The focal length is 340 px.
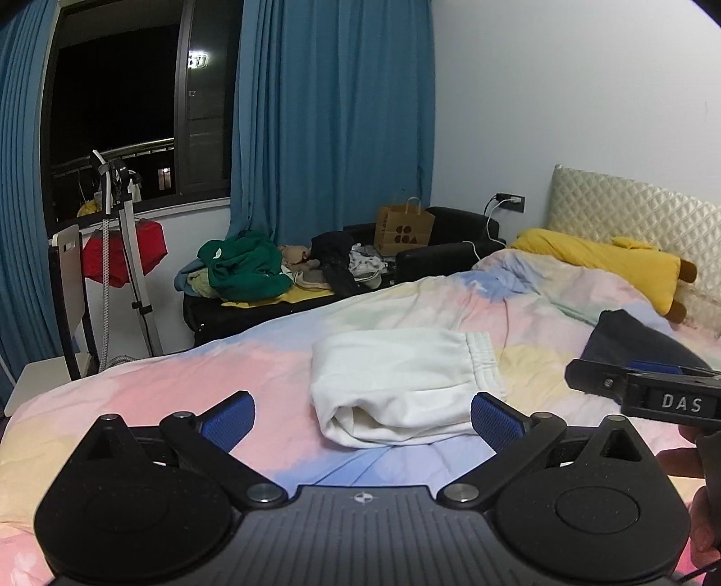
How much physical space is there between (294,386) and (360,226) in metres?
1.678

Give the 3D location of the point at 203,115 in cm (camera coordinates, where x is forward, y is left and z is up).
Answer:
(154.4, 94.3, 115.5)

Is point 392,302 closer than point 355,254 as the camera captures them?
Yes

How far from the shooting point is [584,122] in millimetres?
1182

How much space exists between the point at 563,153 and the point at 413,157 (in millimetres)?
1112

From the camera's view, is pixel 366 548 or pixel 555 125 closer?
pixel 366 548

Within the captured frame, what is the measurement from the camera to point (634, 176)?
1046mm

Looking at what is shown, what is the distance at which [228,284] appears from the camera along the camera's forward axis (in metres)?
1.371

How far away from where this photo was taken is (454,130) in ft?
6.418

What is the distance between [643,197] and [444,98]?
1.531 metres

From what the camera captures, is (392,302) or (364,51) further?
(364,51)

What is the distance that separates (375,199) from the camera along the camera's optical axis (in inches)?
85.04

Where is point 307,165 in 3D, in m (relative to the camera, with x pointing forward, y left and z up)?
(1.816, 0.348, 0.871)

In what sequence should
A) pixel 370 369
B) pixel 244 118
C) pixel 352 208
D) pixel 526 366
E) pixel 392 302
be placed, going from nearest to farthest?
pixel 370 369 < pixel 526 366 < pixel 392 302 < pixel 244 118 < pixel 352 208

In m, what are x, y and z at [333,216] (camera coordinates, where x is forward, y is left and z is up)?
(2.054, 0.208, 0.616)

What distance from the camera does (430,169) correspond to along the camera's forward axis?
7.403 feet

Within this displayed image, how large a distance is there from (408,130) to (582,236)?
141.7 centimetres

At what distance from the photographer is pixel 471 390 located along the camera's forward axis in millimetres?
506

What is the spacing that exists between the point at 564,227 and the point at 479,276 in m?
0.540

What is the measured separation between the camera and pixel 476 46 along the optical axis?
1.543 metres

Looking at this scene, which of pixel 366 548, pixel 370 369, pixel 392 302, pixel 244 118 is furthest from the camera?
pixel 244 118

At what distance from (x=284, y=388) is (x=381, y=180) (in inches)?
72.59

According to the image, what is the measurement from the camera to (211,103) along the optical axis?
153.2cm
